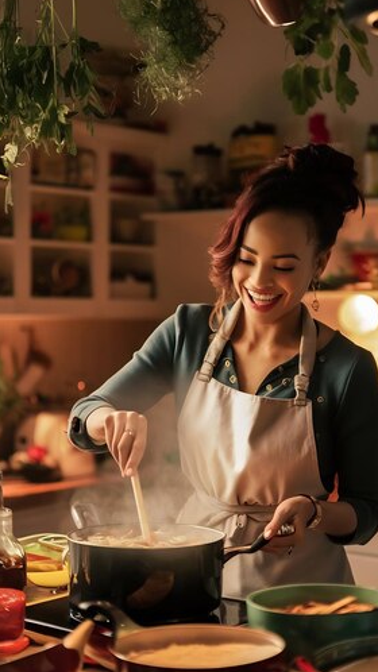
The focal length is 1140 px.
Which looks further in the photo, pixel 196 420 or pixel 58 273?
pixel 58 273

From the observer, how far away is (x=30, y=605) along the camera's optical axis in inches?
76.0

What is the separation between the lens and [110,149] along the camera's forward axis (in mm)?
5225

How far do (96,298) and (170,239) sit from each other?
53 cm

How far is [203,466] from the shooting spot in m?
2.48

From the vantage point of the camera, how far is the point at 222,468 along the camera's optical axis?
2440 millimetres

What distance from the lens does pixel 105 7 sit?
527 centimetres

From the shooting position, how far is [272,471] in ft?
7.85

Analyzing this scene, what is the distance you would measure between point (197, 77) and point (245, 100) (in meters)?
2.87

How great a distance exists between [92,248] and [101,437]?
3.04 metres

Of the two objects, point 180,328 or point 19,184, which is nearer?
point 180,328

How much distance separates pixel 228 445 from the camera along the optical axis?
2459 millimetres

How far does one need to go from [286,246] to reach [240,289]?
0.13 m

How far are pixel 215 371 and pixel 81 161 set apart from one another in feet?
9.14

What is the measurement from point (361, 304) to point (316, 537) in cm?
228

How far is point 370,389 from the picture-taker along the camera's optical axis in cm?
234

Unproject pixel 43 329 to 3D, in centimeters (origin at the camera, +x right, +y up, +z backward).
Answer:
(-66, 3, -524)

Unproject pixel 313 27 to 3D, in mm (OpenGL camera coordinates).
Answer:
(176, 434, -1619)

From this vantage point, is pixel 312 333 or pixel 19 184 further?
pixel 19 184

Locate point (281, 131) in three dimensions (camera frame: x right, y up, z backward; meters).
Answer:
(0.40, 0.89, -4.99)

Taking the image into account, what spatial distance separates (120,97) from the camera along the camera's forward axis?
5.25 m
